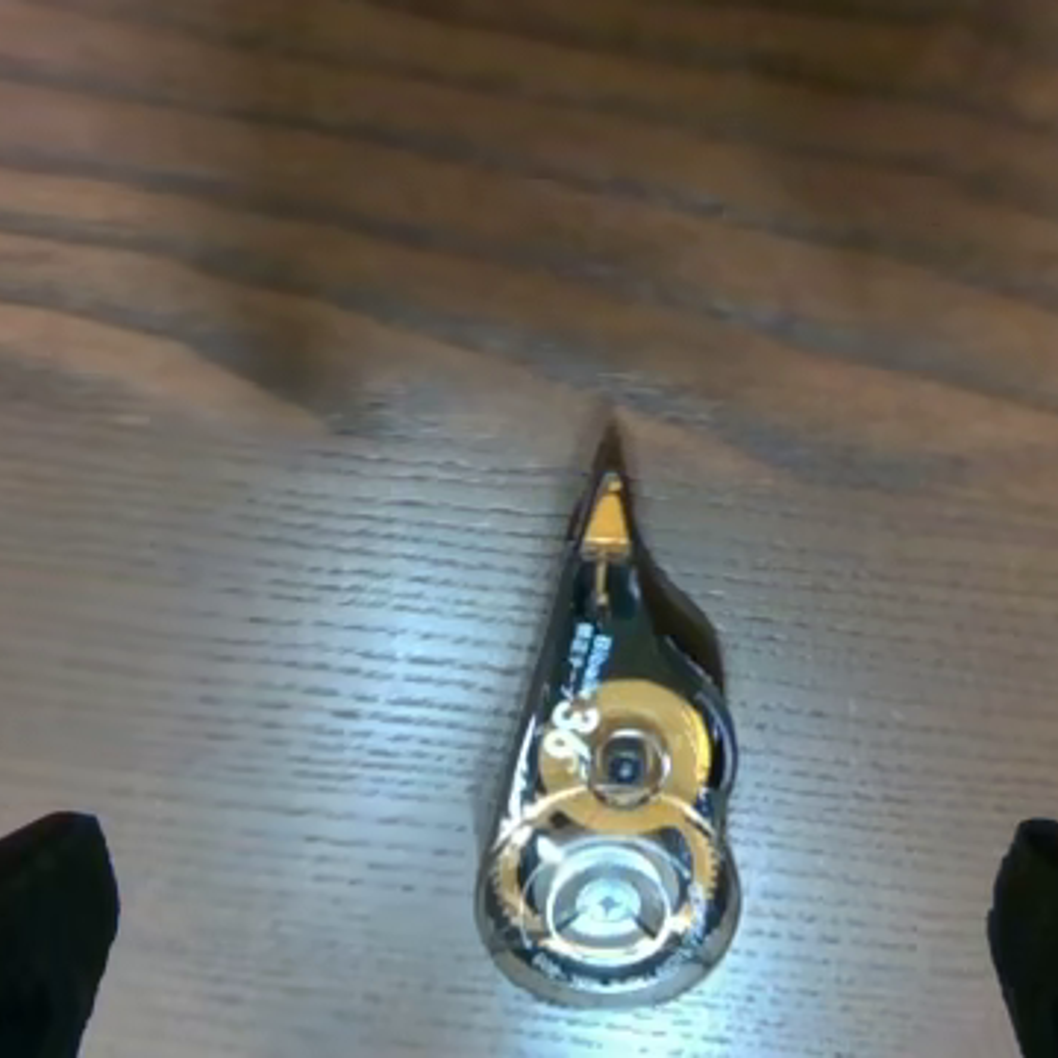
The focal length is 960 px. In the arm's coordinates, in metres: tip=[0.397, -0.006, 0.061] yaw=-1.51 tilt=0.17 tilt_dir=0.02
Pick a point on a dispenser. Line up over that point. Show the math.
Dispenser: at (618, 800)
Where the gripper would land: (536, 618)
Gap right in the picture ~ 0.013 m
Gap up in the picture ~ -0.029 m
Picture right, in the arm's axes = (cos(yaw), sin(yaw)) = (cos(-1.51), sin(-1.51)) = (0.061, -0.998)
Picture up, in the arm's axes = (-sin(yaw), cos(yaw)) = (0.998, 0.061)
Move = gap right * picture right + gap up * picture up = 0.013 * (0.061, -0.998) + (-0.029) * (0.998, 0.061) = (-0.028, -0.015) m
Target = tip + move = (0.397, -0.006) + (-0.028, -0.015) = (0.369, -0.021) m
Length of the move = sqrt((-0.028)**2 + (-0.015)**2) = 0.032 m
Lined up before moving (within 0.02 m)? 0.032 >= 0.02, so no
